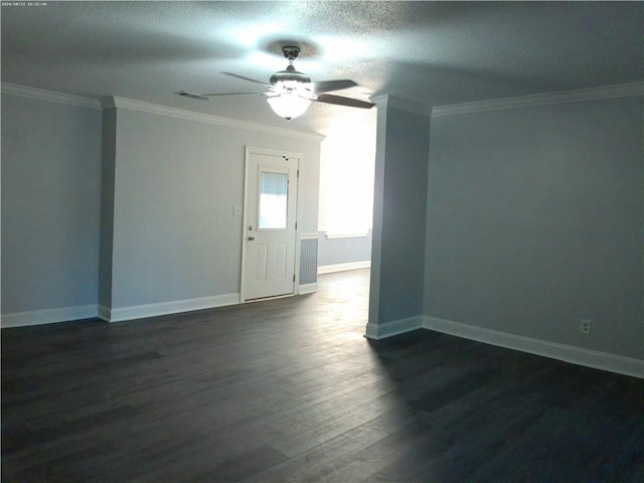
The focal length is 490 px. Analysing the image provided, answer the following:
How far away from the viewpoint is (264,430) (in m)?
2.97

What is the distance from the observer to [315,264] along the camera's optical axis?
7.73 metres

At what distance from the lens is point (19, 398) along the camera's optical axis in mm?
3260

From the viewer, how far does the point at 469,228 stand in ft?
17.1

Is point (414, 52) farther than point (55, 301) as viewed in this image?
No

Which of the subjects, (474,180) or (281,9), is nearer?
(281,9)

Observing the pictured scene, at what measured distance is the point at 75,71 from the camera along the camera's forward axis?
4.19m

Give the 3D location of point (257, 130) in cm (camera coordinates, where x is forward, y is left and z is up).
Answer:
(654, 86, 147)

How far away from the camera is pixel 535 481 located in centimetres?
252

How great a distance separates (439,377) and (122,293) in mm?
3464

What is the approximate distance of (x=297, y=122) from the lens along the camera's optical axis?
6.27 metres

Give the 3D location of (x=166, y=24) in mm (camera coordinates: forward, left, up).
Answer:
(2994, 942, 1314)

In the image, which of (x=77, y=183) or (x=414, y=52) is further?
(x=77, y=183)

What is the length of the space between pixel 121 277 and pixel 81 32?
285cm

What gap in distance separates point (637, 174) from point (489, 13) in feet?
7.64

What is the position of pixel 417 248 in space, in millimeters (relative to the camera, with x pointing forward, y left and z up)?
(5473, -1053, -72)

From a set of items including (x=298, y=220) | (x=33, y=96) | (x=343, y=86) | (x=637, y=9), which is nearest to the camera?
(x=637, y=9)

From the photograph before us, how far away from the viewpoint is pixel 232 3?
2.65 metres

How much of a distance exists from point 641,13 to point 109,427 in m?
3.75

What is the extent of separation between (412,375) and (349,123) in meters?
3.43

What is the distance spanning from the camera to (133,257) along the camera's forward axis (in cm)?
545

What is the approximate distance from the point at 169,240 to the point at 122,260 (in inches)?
23.5

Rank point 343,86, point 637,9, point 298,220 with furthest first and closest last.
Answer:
1. point 298,220
2. point 343,86
3. point 637,9
